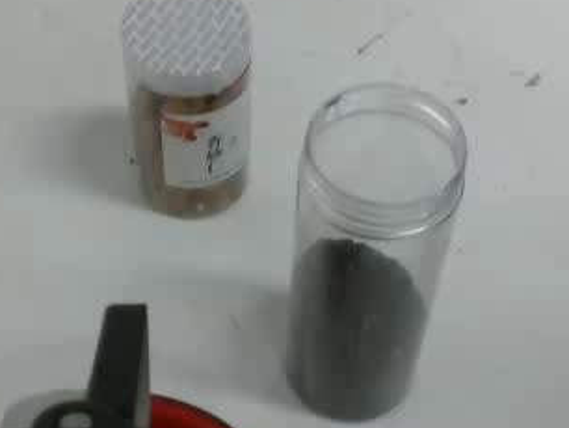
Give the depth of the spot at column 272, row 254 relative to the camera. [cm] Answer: Roughly 60.6 cm.
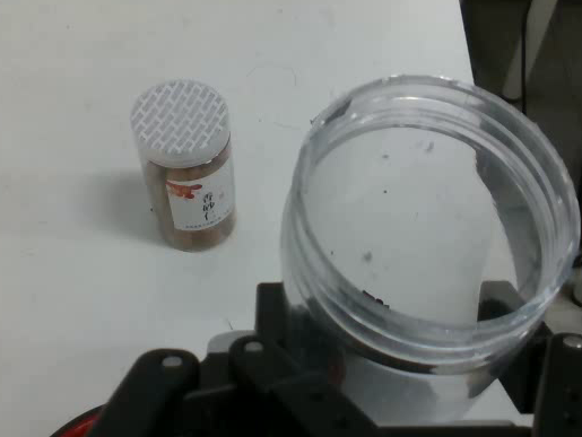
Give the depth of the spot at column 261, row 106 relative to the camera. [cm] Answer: Roughly 60.8 cm.
